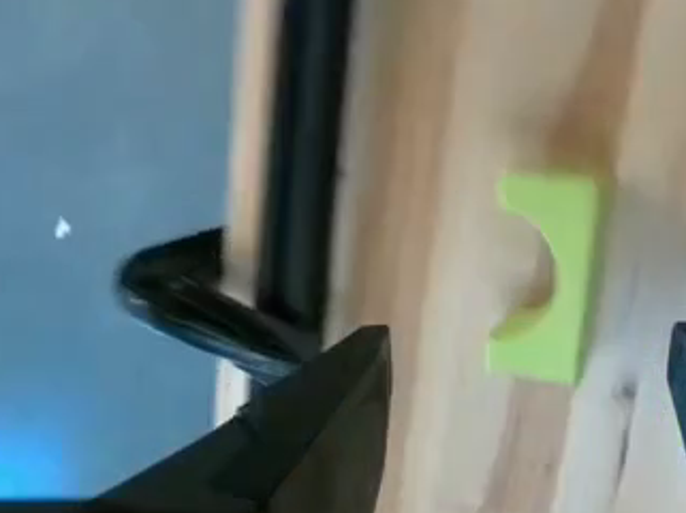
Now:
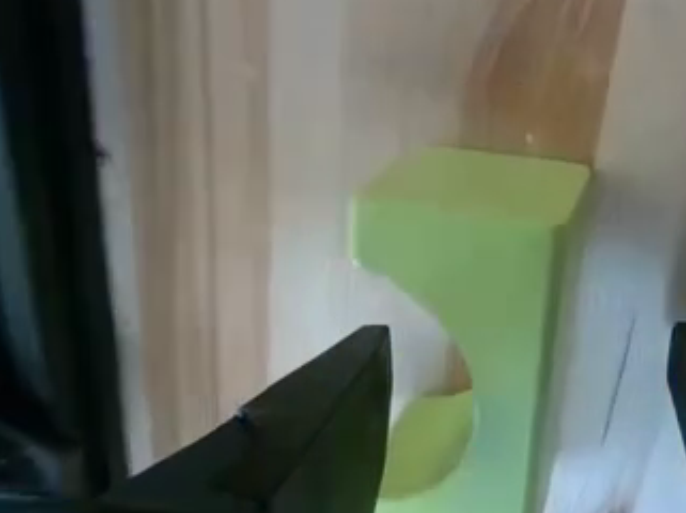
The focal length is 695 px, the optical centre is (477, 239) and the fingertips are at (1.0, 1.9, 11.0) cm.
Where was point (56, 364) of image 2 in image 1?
[307, 294]
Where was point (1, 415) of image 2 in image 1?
[275, 318]
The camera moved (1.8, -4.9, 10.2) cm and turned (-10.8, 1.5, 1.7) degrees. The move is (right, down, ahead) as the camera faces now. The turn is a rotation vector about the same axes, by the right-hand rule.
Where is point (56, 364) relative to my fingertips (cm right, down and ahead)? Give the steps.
Match in image 1: (307, 294)
Lens distortion: small
With the camera's turn undone = (307, 294) rotated by (10.8, -1.5, -1.7) degrees = (287, 168)
Shift in x = 287 − 56 = 231 px
Pixels from centre = 287 − 477 = -190 px
Depth = (focal length × move right − pixels from centre × move ahead) ÷ shift = (695 × 1.8 − (-190) × 10.2) ÷ 231 = (1251 − (-1938)) ÷ 231 = 3189 ÷ 231 = 13.8 cm
Right of the camera = (x − centre x) × depth ÷ focal length = (56 − 477) × 13.8 ÷ 695 = -8.4 cm
Down from the camera = (y − centre y) × depth ÷ focal length = (364 − 239) × 13.8 ÷ 695 = 2.5 cm
From the fingertips = (right, down, depth) − fingertips = (-8.4, 2.5, 13.8) − (1.0, 1.9, 11.0) = (-9.4, 0.6, 2.8) cm
If I closed now, would that point be between the fingertips? no
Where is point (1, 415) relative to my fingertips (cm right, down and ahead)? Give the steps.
Match in image 1: (275, 318)
Lens distortion: small
With the camera's turn undone = (275, 318) rotated by (10.8, -1.5, -1.7) degrees = (257, 193)
Shift in x = 257 − 1 = 256 px
Pixels from centre = 257 − 477 = -220 px
Depth = (focal length × move right − pixels from centre × move ahead) ÷ shift = (695 × 1.8 − (-220) × 10.2) ÷ 256 = (1251 − (-2244)) ÷ 256 = 3495 ÷ 256 = 13.7 cm
Right of the camera ≈ -9.6 cm
Down from the camera ≈ 3.5 cm
From the fingertips = (right, down, depth) − fingertips = (-9.6, 3.5, 13.7) − (1.0, 1.9, 11.0) = (-10.6, 1.6, 2.7) cm
If I closed now, would that point be between the fingertips? no
